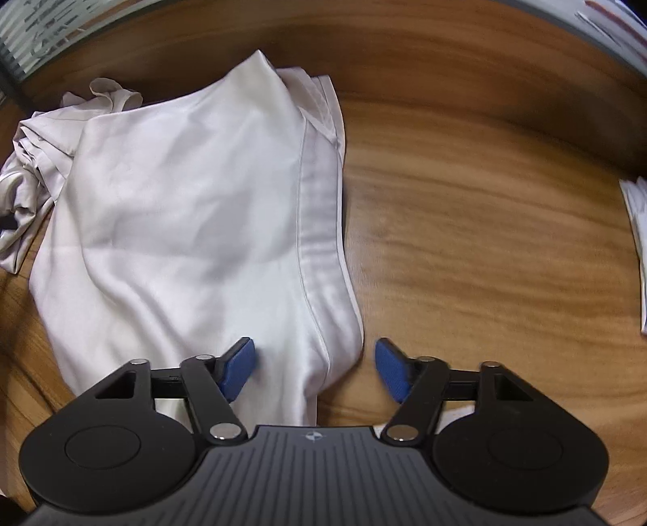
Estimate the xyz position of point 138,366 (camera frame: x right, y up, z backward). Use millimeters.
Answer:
(-55, -31, -80)

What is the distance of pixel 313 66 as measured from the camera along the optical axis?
0.27 meters

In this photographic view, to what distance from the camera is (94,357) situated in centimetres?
13.5

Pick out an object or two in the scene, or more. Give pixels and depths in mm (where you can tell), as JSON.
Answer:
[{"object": "wooden table", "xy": [485, 242], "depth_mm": 177}, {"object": "beige garment", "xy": [36, 161]}, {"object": "white garment", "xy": [194, 211], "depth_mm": 160}]

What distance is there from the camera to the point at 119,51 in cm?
25.0

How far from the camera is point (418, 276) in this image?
0.17 m

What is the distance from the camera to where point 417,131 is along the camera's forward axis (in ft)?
0.72

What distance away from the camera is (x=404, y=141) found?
0.22m

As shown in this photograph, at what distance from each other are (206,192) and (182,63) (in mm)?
237

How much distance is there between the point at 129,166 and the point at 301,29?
204 millimetres

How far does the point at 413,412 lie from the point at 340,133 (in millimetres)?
209

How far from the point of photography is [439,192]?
0.20m

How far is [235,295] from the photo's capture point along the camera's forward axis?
0.494ft

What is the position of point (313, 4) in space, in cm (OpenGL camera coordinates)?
(0.0, 24.0, -20.3)

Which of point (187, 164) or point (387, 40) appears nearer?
point (187, 164)

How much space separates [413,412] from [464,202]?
0.17m

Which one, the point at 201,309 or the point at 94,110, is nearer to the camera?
the point at 201,309

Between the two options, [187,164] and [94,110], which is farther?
[94,110]
